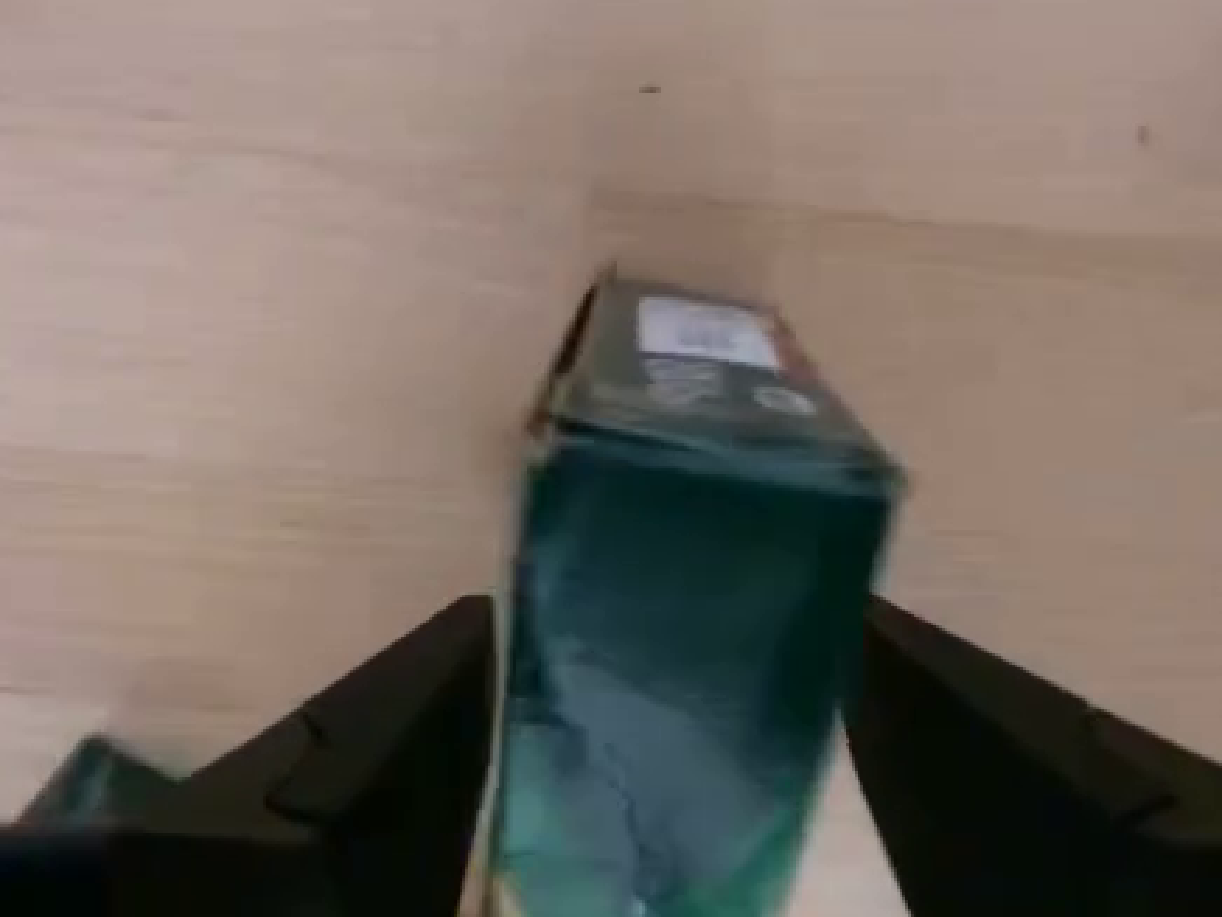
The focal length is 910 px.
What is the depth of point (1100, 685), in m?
0.152
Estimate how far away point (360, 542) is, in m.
0.145
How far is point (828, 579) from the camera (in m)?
0.069
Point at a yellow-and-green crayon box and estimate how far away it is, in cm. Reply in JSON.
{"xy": [688, 651], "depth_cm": 7.0}
